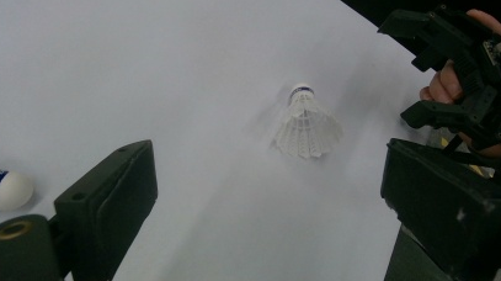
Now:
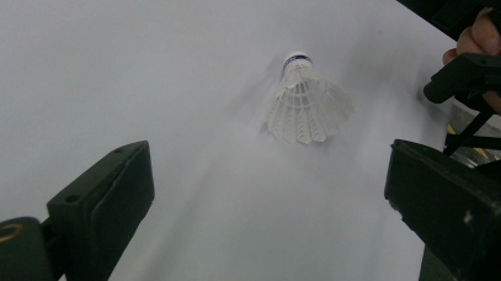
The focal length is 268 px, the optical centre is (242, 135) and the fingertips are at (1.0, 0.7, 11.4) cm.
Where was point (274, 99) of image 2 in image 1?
[282, 121]
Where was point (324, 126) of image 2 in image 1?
[320, 144]
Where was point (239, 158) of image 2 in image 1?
[252, 167]
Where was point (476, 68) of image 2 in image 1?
[429, 111]
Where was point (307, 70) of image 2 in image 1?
[309, 102]
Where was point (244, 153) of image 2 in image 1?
[256, 163]
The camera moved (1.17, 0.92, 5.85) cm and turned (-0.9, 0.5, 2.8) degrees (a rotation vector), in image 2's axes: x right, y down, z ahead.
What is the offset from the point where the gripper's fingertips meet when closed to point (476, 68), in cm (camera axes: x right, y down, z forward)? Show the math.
Same point in image 1: (429, 111)
Lens distortion: small
Corrected for the turn = (429, 111) rotated by (0.9, -0.5, -2.8) degrees = (424, 98)
Shift in x = 424 − 476 = -52 px
Pixels from centre = 424 − 242 = 182 px
Depth = (focal length × move right − pixels from centre × move ahead) ÷ shift = (268 × 1.17 − 182 × 5.85) ÷ (-52) = (313.56 − 1064.7) ÷ (-52) = -751.14 ÷ (-52) = 14.4 cm
Right of the camera = (x − centre x) × depth ÷ focal length = (476 − 242) × 14.4 ÷ 268 = 12.6 cm
Down from the camera = (y − centre y) × depth ÷ focal length = (68 − 135) × 14.4 ÷ 268 = -3.6 cm
Offset = (right, down, depth) − fingertips = (12.6, -3.6, 14.4) − (1.0, 0.7, 11.4) = (11.6, -4.3, 3.0) cm
If I closed now, would that point be between the fingertips? no
